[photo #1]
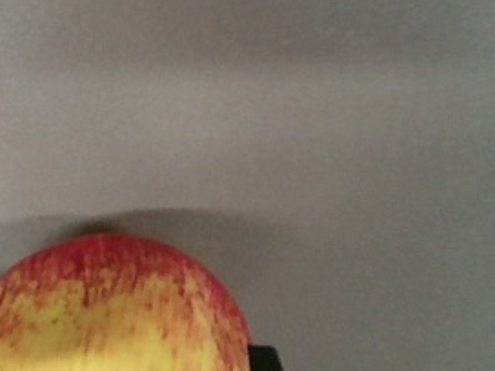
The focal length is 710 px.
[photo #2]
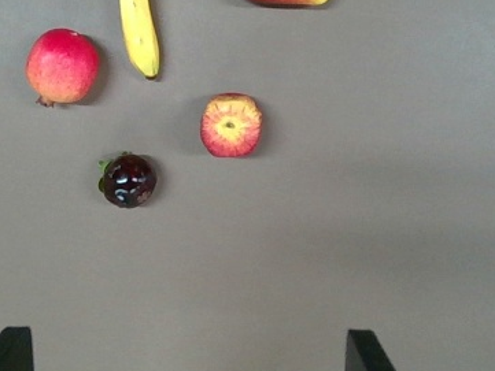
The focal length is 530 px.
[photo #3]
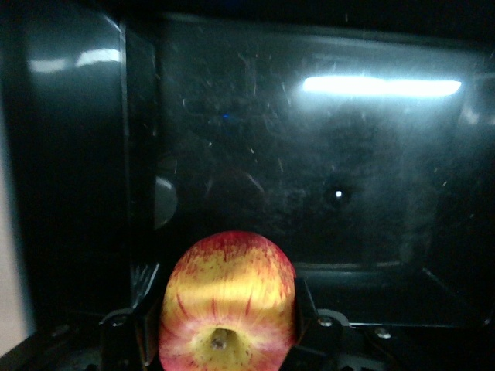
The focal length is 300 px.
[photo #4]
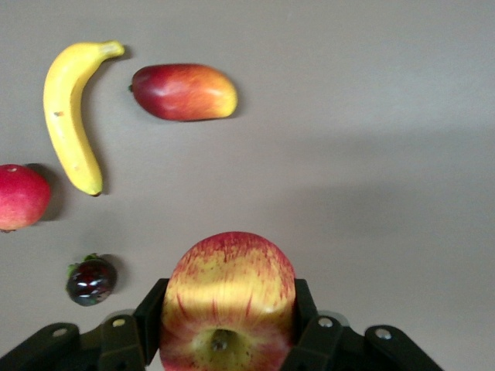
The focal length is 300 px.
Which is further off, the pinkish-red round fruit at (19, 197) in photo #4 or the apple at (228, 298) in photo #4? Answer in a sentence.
Between the apple at (228, 298) in photo #4 and the pinkish-red round fruit at (19, 197) in photo #4, the one that lies farther from the camera is the pinkish-red round fruit.
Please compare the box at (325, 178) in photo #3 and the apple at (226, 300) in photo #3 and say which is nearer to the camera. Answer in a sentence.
Checking the box at (325, 178) in photo #3 against the apple at (226, 300) in photo #3, the one with less depth is the apple.
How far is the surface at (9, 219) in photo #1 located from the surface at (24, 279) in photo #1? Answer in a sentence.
The distance from the surface at (9, 219) in photo #1 to the surface at (24, 279) in photo #1 is 4.2 cm.
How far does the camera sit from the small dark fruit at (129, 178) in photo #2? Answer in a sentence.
From the look of it, the small dark fruit at (129, 178) in photo #2 is 57.7 cm from the camera.
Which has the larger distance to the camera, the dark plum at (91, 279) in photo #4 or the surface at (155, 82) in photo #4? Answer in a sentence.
Of the two, the dark plum at (91, 279) in photo #4 and the surface at (155, 82) in photo #4, the farther is the dark plum at (91, 279) in photo #4.
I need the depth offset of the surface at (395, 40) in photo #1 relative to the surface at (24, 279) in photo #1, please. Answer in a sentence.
The difference in camera distance, the surface at (395, 40) in photo #1 minus the surface at (24, 279) in photo #1, is 3.8 cm.
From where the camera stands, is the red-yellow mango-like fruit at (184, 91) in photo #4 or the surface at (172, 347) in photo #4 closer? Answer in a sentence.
In the depth comparison of the red-yellow mango-like fruit at (184, 91) in photo #4 and the surface at (172, 347) in photo #4, the closer one is the surface at (172, 347) in photo #4.
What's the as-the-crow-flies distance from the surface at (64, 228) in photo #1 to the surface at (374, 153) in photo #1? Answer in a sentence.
The vector from the surface at (64, 228) in photo #1 to the surface at (374, 153) in photo #1 has a length of 8.2 cm.
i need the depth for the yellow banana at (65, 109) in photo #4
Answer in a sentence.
The yellow banana at (65, 109) in photo #4 lies at roughly 35.4 cm from the camera.
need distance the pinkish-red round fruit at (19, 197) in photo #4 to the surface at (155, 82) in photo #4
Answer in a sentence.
From the pinkish-red round fruit at (19, 197) in photo #4 to the surface at (155, 82) in photo #4 it is 21.1 cm.
